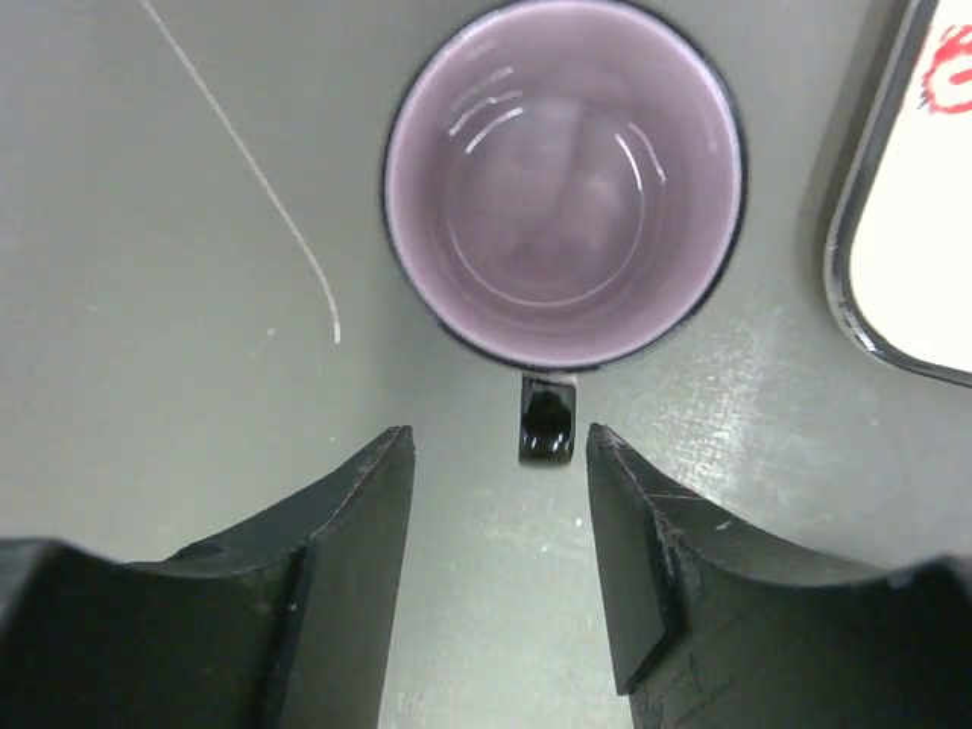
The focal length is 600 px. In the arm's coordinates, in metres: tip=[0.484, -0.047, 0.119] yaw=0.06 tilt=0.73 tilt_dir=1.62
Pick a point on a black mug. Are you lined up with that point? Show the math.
Black mug: pixel (562, 183)
Going straight down, the gripper lands at: (498, 383)
Gap right in the image ~ 0.025 m
Gap up in the image ~ 0.077 m
Image right, in the arm's axes = (cos(yaw), sin(yaw)) = (cos(0.06), sin(0.06)) = (0.998, 0.060)
Image up, in the arm's axes = (-sin(yaw), cos(yaw)) = (-0.060, 0.998)
Move = gap right * image right + gap up * image up = 0.025 * (0.998, 0.060) + 0.077 * (-0.060, 0.998) = (0.020, 0.078) m
Goal = tip + move = (0.484, -0.047) + (0.020, 0.078) = (0.504, 0.031) m
Length of the move = sqrt(0.020**2 + 0.078**2) = 0.081 m
Lined up (within 0.02 m)? 0.081 >= 0.02, so no
